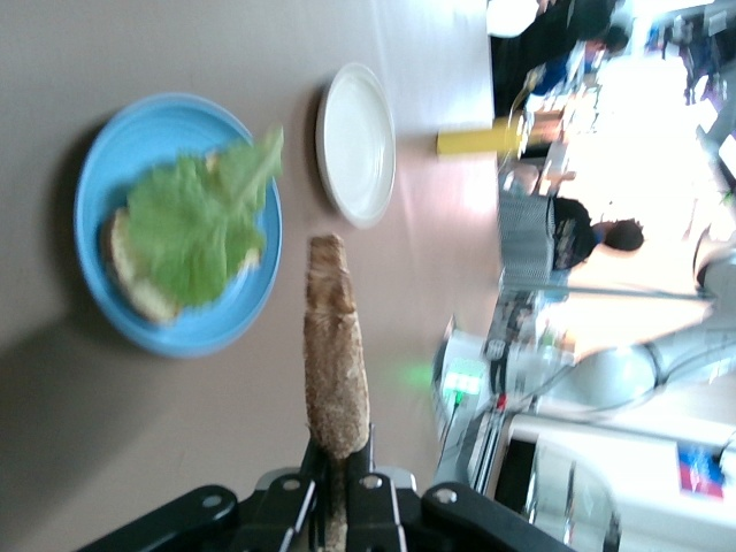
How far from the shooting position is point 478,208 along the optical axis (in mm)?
1351

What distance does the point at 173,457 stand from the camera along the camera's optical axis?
383 millimetres

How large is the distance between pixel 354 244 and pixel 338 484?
53.3 centimetres

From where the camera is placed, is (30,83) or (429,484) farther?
(429,484)

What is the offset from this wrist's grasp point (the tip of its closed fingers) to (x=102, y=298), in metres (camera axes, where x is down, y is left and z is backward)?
(-0.050, 0.174, -0.139)

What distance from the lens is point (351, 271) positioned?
64.4 centimetres

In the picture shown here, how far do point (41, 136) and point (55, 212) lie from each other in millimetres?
48

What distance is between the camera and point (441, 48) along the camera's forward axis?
37.74 inches

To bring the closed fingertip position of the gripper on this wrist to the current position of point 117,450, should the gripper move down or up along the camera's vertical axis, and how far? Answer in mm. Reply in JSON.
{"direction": "down", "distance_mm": 67}

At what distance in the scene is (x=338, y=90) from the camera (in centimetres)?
56.3

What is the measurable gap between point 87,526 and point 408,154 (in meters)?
0.70

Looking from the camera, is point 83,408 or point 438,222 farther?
point 438,222

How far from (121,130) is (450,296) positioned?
2.956 ft

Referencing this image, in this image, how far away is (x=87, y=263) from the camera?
0.29 m

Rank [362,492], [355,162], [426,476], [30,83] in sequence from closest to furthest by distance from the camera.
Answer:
[362,492], [30,83], [355,162], [426,476]

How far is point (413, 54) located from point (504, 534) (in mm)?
863

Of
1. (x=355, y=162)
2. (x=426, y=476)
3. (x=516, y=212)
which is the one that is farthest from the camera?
(x=516, y=212)

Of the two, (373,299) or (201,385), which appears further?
(373,299)

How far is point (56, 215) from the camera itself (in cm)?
29.1

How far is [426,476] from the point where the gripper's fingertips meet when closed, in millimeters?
947

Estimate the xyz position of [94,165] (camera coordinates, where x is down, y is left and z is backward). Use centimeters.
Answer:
(-7.7, 18.4, -29.4)

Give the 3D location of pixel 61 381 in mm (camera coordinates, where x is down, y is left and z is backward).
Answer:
(68, 209, -298)

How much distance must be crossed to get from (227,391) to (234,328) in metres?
0.07

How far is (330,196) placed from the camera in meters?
0.56

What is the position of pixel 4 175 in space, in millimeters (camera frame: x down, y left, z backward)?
(-63, 220, -264)

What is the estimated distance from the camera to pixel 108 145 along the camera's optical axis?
0.987ft

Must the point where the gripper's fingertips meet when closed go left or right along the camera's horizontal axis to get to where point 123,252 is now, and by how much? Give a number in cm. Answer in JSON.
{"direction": "left", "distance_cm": 16.6}
